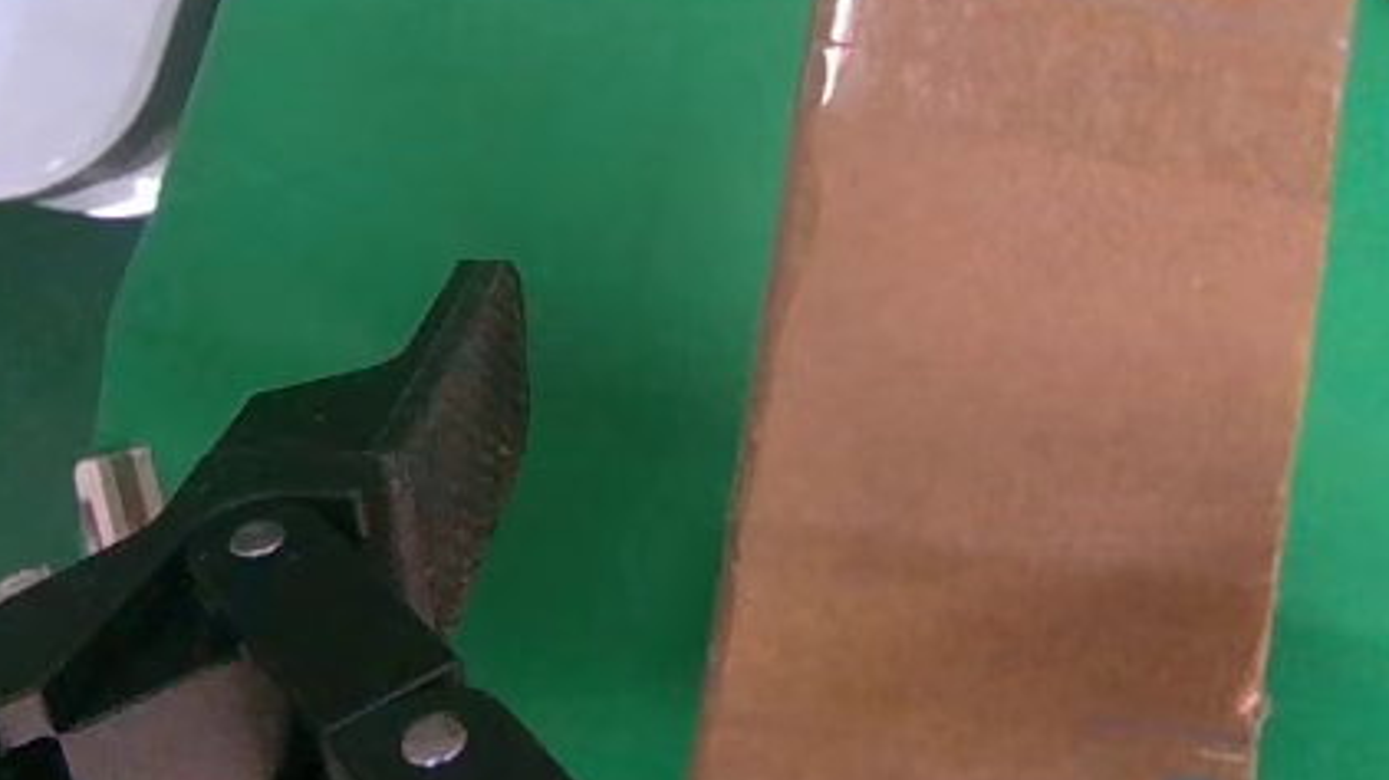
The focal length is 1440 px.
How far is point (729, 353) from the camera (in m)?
0.381
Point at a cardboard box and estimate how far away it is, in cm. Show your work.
Pixel: (1048, 264)
Endpoints: (793, 156), (1323, 241)
Apparent size = √((1323 - 793)² + (241 - 156)²) = 537 px
True size ≈ 5.5 cm
Depth = focal length · true size / apparent size = 1440 · 5.5 / 537 = 14.7 cm
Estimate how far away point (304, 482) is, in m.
0.108
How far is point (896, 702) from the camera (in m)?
0.145
